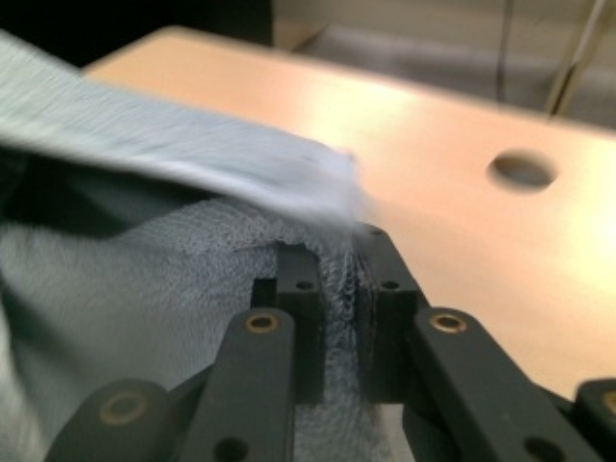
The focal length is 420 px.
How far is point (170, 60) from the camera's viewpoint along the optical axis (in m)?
0.56

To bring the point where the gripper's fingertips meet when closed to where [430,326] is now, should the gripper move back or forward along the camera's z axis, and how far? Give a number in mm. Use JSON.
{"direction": "back", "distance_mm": 43}

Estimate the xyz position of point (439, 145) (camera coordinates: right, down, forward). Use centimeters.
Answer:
(11.9, -7.8, 38.4)

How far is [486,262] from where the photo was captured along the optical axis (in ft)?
0.96

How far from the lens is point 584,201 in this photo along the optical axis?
0.32 meters

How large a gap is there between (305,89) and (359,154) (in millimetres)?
137

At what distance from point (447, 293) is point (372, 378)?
0.702ft

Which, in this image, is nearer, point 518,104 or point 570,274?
point 570,274

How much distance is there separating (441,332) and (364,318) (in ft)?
0.06

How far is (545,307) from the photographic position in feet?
0.87

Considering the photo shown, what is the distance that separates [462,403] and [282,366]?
0.02 metres

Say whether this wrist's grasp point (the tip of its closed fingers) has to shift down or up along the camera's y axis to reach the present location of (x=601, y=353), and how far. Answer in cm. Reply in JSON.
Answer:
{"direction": "down", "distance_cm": 6.1}

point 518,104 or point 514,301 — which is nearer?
point 514,301

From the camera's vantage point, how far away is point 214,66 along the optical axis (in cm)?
53.3

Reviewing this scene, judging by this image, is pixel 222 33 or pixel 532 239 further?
pixel 222 33

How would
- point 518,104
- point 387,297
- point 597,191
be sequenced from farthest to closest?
point 518,104
point 597,191
point 387,297

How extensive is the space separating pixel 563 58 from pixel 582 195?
1179 millimetres

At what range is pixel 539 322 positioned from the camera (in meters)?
0.26

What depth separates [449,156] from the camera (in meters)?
0.37

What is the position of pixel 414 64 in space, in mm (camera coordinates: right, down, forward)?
(413, -647, 1636)

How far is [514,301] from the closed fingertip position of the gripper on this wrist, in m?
0.20

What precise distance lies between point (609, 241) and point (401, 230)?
14.0cm

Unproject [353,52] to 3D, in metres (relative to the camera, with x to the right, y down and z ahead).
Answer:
(0.190, -0.756, 1.780)

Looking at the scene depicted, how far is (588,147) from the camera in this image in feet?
1.20

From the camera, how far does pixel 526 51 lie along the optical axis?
128.4 cm

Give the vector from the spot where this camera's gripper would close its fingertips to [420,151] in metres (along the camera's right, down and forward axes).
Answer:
(0.097, -0.080, 0.268)

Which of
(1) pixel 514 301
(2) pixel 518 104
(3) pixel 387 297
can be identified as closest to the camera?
(3) pixel 387 297
